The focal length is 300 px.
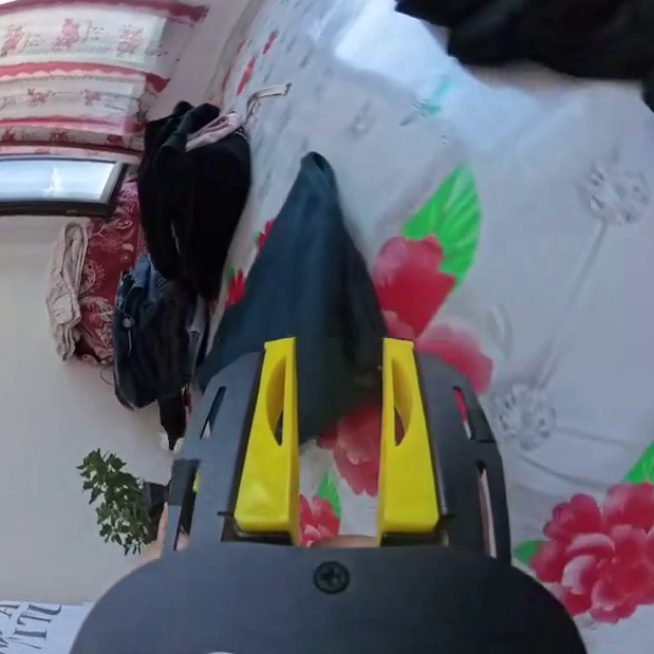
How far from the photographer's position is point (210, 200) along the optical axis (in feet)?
1.881

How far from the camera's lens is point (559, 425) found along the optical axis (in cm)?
12.2

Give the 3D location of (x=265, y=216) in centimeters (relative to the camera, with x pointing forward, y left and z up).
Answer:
(50.0, 10.7, 19.7)

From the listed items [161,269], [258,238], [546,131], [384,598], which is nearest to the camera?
[384,598]

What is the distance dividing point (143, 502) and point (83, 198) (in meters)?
1.672

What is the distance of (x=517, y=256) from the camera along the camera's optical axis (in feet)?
0.502

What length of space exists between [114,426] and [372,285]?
5.848 ft

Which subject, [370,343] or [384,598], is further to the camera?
[370,343]

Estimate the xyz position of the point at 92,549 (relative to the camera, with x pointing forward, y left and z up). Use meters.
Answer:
(0.954, 1.215, -1.125)

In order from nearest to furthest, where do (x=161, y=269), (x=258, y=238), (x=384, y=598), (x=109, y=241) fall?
(x=384, y=598) < (x=258, y=238) < (x=161, y=269) < (x=109, y=241)

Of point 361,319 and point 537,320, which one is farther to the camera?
point 361,319

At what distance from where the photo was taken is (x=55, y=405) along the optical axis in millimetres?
1222

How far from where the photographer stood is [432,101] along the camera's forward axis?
0.208 meters

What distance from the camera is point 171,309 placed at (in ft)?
2.421

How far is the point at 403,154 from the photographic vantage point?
0.238 meters

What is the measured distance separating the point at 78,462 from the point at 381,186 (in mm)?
1871

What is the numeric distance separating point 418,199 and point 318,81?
0.347m

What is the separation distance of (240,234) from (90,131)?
1483 millimetres

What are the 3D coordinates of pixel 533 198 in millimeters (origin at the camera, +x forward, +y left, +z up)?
(144, -122, 78)

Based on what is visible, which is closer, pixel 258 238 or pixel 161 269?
pixel 258 238

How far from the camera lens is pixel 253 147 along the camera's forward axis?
2.038 ft

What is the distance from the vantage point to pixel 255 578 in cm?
4.1

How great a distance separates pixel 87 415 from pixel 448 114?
76.99 inches
